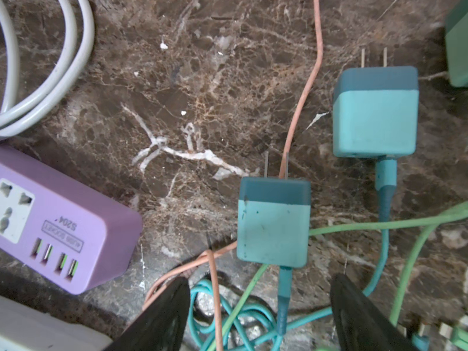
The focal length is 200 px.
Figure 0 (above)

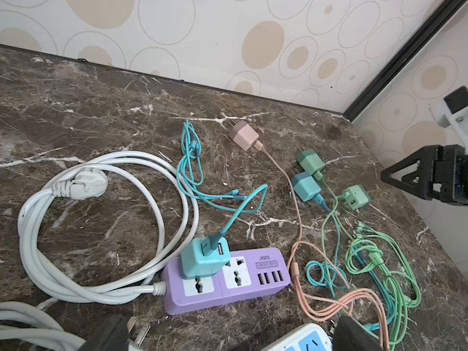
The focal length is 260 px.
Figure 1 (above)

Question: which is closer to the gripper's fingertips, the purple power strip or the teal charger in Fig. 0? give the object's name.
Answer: the teal charger

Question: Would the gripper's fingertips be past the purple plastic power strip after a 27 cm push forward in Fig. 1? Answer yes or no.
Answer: yes

